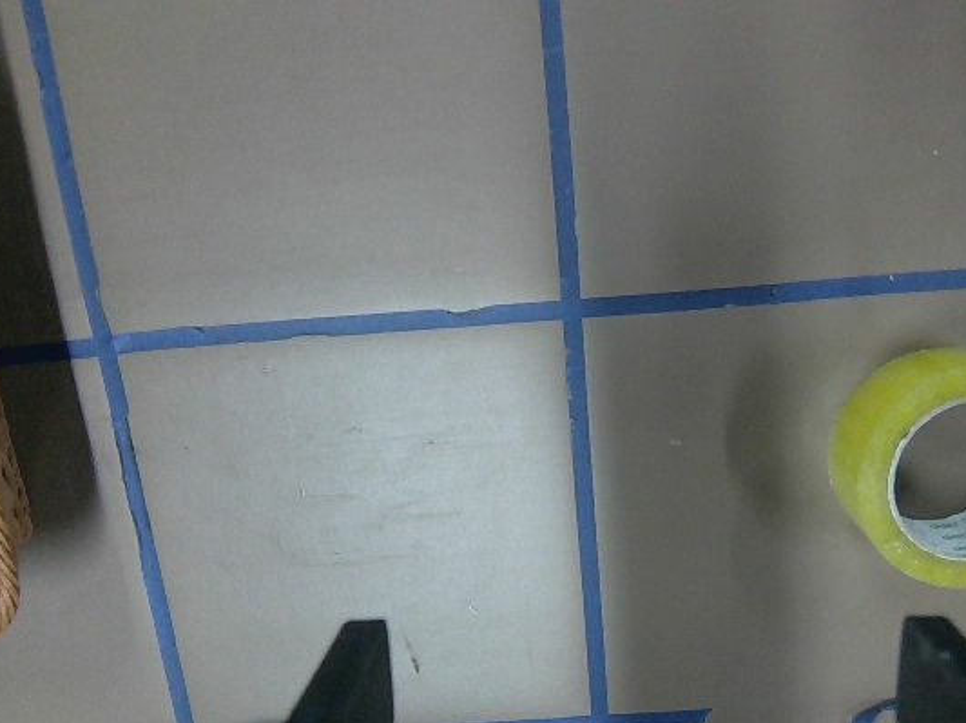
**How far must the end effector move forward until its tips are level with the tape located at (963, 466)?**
29.4 cm.

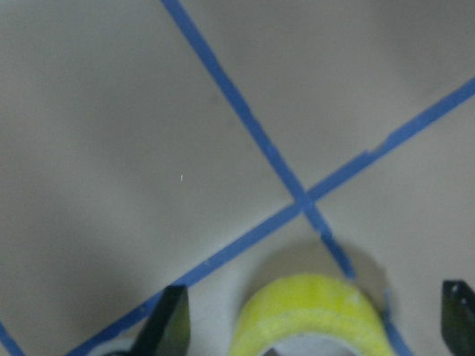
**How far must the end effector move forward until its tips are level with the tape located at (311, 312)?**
8.4 cm.

